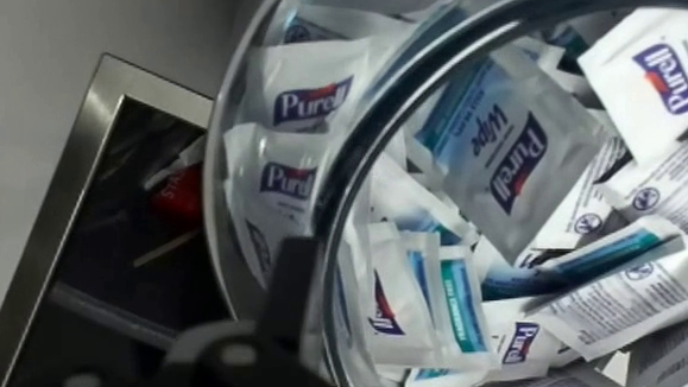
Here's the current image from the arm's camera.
3D dist pixel [225, 240] to pixel [455, 381] ... 11.1 centimeters
less depth (pixel [619, 208] vs pixel [184, 189]) ... pixel [619, 208]
pixel [364, 264] range from camera ... 26.6 centimeters
closer to viewer pixel [35, 331] vs pixel [225, 240] ... pixel [225, 240]
